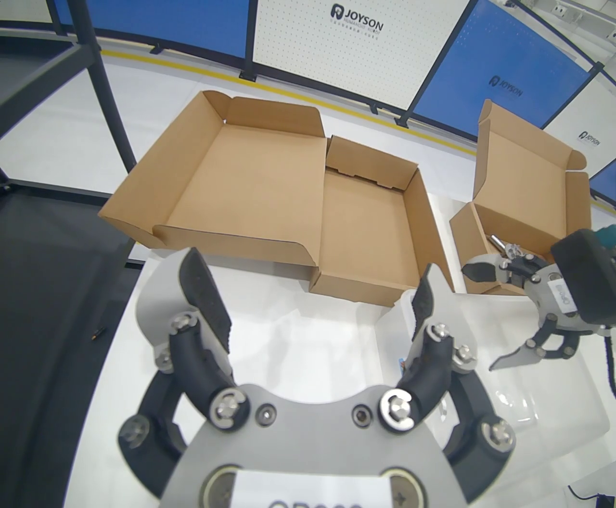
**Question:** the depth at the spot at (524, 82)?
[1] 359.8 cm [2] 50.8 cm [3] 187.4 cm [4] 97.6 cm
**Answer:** 3

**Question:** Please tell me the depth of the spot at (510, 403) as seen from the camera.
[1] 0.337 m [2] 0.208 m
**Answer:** 1

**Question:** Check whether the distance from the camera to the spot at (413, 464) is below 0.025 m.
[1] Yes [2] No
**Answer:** 2

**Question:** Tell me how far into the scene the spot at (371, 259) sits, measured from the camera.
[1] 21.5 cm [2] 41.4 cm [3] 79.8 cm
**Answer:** 2

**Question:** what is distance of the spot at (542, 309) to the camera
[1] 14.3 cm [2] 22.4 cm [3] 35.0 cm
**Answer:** 2

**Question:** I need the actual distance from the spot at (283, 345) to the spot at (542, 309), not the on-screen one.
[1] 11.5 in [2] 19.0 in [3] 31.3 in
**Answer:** 1

